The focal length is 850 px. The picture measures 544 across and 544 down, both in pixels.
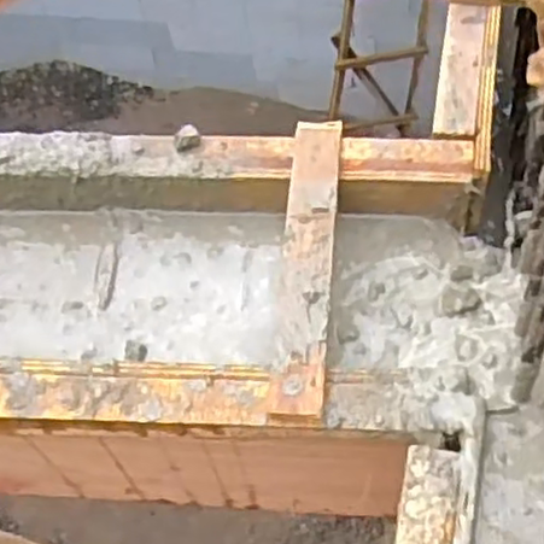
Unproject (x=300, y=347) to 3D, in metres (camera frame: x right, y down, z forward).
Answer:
(0.022, 0.058, 0.649)

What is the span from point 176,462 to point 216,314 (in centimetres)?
19.1

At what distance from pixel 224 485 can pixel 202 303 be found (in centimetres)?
22.7

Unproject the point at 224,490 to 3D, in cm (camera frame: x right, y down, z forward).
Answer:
(-4.9, 22.9, 89.5)

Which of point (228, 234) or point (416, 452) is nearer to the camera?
point (416, 452)

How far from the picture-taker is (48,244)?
815 millimetres

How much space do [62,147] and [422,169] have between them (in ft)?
1.07

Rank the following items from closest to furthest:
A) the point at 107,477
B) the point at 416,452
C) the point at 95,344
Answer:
the point at 416,452 < the point at 95,344 < the point at 107,477

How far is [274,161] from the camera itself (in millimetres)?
762

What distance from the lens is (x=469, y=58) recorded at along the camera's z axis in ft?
2.61

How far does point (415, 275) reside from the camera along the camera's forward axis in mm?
733

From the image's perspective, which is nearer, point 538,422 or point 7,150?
point 538,422

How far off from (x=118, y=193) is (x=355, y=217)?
22.0cm

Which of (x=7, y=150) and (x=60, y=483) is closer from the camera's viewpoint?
(x=7, y=150)

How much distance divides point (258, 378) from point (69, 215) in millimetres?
286

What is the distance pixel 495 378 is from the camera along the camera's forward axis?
64.8 centimetres

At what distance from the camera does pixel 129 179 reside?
2.535 feet

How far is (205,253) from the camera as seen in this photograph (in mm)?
786

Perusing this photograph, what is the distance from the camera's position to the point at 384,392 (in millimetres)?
639

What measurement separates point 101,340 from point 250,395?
17.0 cm

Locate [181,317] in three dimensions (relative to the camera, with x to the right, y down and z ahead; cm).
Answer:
(-7.9, 4.0, 75.4)

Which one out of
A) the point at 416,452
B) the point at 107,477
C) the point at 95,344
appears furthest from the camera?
the point at 107,477

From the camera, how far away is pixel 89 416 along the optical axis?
0.66 m
